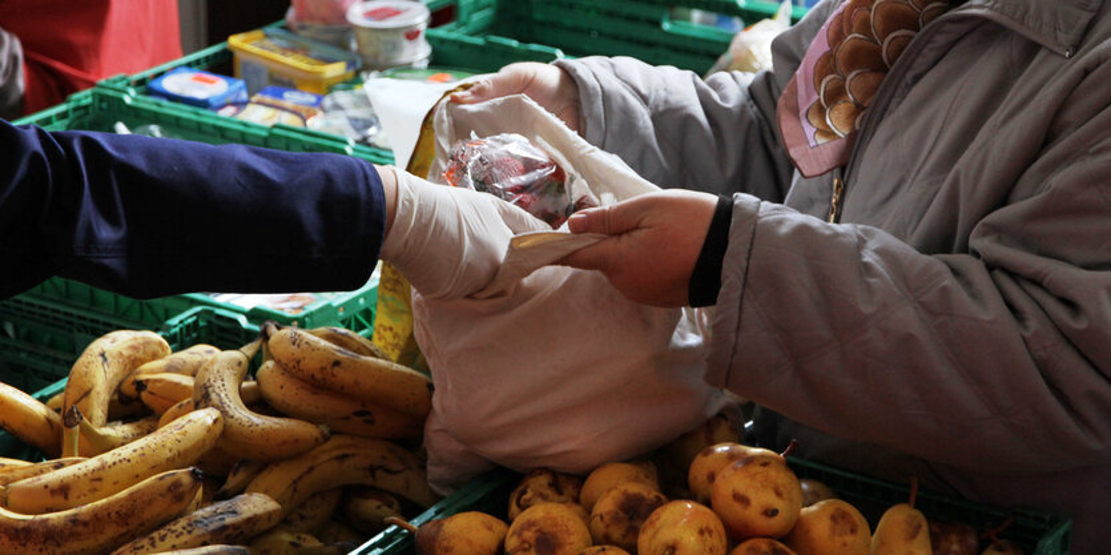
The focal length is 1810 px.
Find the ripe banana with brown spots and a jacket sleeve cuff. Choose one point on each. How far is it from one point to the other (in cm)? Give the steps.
Ripe banana with brown spots: at (346, 471), depth ≈ 158.2 cm
Jacket sleeve cuff: at (731, 289), depth ≈ 143.3 cm
Gap across the image ≈ 36.0 cm
Depth gap = 158.2 − 143.3 = 14.9 cm
Distance = √(gap across the image² + depth gap²) = √(36.0² + 14.9²) = 39.0 cm
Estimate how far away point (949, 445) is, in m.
1.45
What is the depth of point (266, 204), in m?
1.44
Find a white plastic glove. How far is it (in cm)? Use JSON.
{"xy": [450, 236], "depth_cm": 150.0}
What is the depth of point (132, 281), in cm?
142.8
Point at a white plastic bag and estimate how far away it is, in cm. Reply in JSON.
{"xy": [554, 338], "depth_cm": 151.7}
